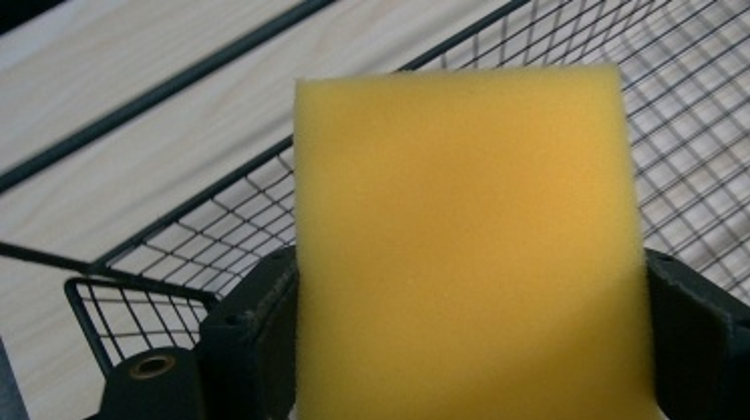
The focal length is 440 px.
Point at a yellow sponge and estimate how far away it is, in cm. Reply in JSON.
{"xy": [467, 282], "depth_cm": 8.0}
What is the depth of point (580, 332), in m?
0.079
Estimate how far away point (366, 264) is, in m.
0.081
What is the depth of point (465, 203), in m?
0.082
